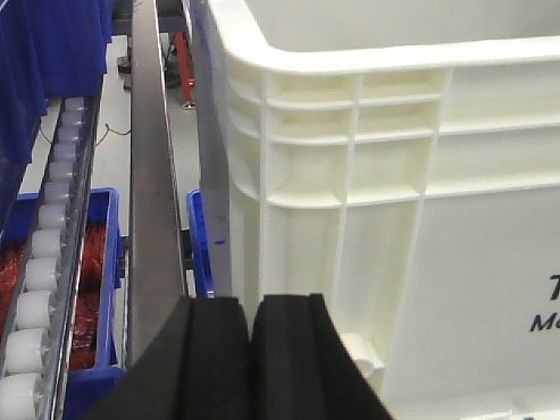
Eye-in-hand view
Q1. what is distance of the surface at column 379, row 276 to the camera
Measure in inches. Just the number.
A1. 8.7

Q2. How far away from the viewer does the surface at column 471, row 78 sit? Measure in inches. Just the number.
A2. 6.8

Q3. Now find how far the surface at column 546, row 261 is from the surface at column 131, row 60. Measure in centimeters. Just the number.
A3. 57.8

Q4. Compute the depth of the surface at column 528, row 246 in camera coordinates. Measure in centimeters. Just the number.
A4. 23.3

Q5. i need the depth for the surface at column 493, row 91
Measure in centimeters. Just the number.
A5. 17.7

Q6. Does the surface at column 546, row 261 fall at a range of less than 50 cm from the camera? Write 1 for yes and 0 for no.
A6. 1

